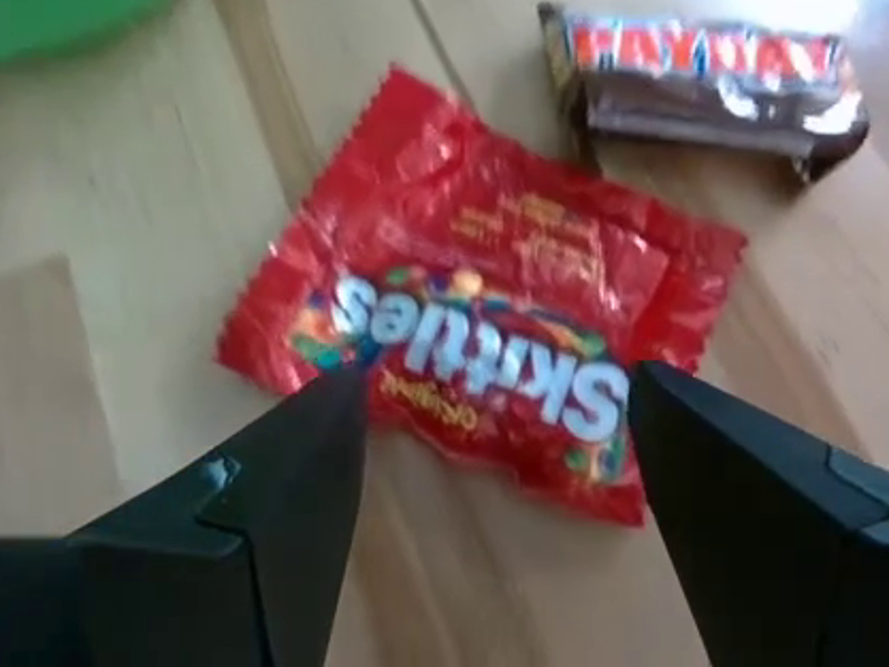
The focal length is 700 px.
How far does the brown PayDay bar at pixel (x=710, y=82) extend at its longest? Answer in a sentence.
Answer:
I'd say 63 millimetres.
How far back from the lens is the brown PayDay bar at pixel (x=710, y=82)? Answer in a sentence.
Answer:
It's roughly 138 millimetres from the lens.
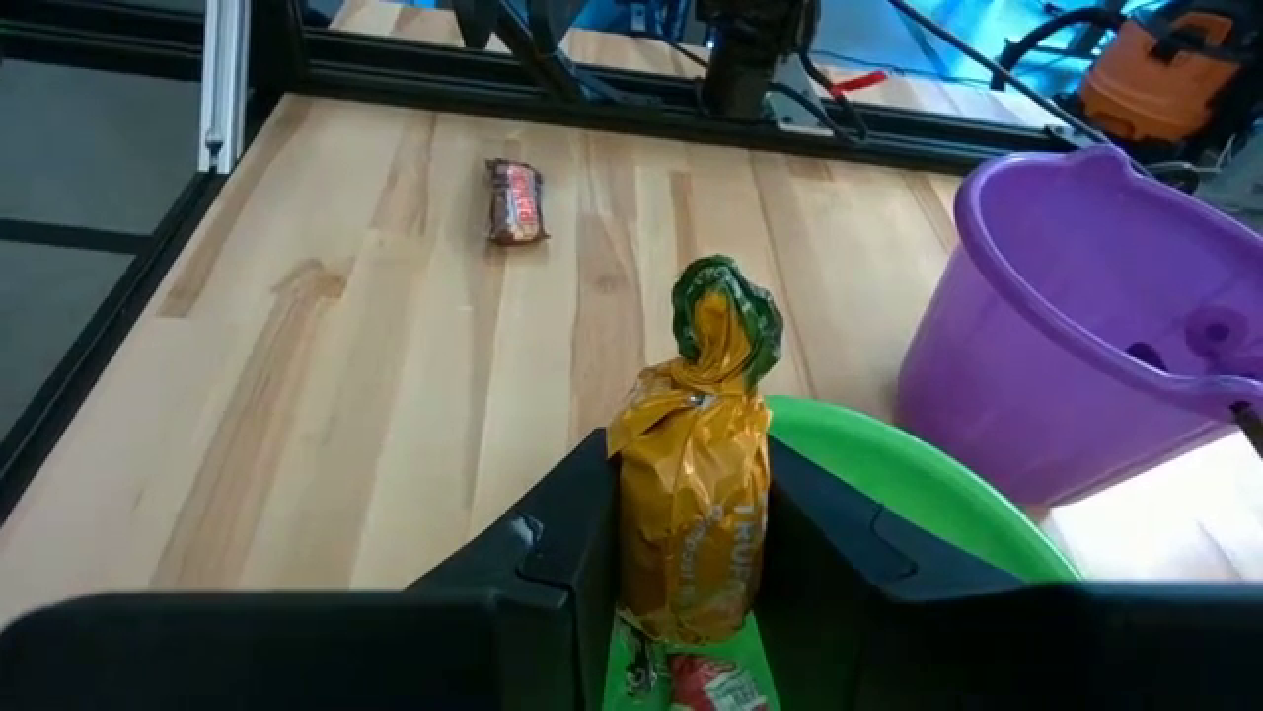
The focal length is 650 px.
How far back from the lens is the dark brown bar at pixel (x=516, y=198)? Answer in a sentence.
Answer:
It's roughly 421 millimetres from the lens.
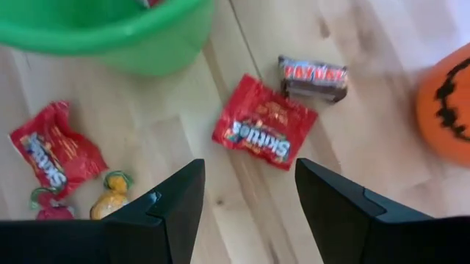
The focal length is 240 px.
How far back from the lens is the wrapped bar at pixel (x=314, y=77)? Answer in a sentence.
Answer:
It's roughly 220 millimetres from the lens.
